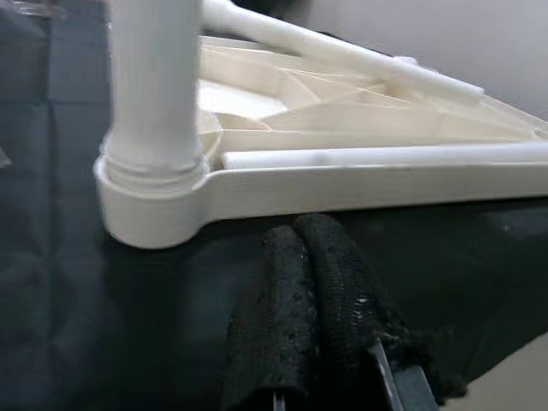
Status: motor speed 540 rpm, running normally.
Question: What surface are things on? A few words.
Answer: A dark, sheet-like covering

Question: is the spot at pixel (159, 217) further away than 40cm from cam
Write 1 for yes and 0 for no.
Answer: 0

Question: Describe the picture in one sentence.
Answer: A black, textured gripper points toward a white plastic frame with an upright post at its corner and loose white rods lying on it.

Question: How far would I have to move to get from the spot at pixel (350, 259) to the corner socket at (155, 196) in a straight line in centimeters? Number only.
Answer: 12.3

Question: From this vantage point, how far off is the corner socket at (155, 196) in centimeters? Number only.
Answer: 16.7

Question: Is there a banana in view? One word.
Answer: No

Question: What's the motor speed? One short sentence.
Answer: The motor speed is 540 rpm.

Question: Which one is closer to the lens, the spot at pixel (138, 349) or the spot at pixel (481, 203), in this image?
Answer: spot at pixel (138, 349)

